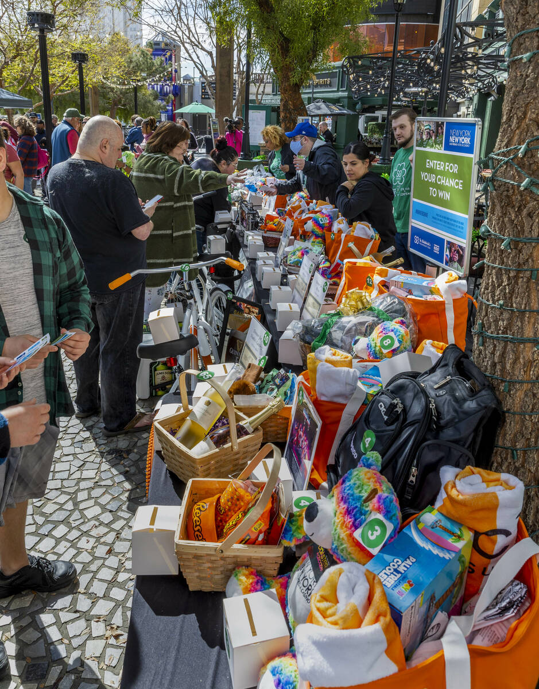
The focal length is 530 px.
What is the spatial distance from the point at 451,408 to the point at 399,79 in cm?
1783

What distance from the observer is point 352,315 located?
2488 millimetres

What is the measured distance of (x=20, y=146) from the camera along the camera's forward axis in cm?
1002

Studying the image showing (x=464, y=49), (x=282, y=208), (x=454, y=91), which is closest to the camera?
(x=282, y=208)

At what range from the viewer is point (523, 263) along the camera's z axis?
1480 millimetres

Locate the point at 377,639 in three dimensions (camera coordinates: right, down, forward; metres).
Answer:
(0.19, 0.51, 0.92)

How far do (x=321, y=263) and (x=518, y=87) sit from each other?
2.05m

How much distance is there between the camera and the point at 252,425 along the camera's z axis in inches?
77.2

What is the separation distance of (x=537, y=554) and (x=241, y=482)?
813mm

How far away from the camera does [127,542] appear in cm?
275

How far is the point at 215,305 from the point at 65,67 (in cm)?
1942

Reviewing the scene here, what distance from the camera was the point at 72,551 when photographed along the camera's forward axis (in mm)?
2684

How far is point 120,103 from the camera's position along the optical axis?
140ft

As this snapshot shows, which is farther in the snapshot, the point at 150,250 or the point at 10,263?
the point at 150,250

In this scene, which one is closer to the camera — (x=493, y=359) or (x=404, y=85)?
(x=493, y=359)

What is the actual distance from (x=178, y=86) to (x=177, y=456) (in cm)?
5960

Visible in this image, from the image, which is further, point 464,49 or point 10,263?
point 464,49

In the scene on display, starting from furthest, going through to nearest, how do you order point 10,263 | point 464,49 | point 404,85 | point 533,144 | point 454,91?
point 404,85 → point 454,91 → point 464,49 → point 10,263 → point 533,144

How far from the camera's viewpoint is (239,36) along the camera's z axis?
15.3 metres

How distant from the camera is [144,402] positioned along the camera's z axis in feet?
13.8

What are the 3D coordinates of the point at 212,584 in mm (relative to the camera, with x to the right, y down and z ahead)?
(-159, 665, 1479)

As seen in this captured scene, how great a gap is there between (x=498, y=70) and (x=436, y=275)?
9975 mm

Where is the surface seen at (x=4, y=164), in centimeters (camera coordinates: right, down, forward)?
(-93, -63, 187)
